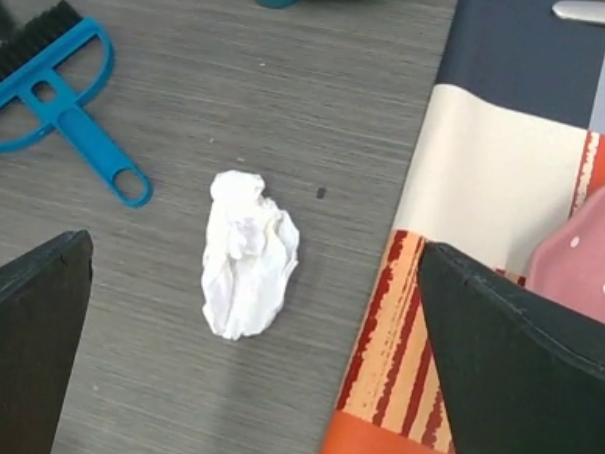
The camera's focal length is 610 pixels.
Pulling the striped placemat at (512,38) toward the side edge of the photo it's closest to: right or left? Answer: right
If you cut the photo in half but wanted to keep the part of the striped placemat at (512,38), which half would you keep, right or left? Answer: right
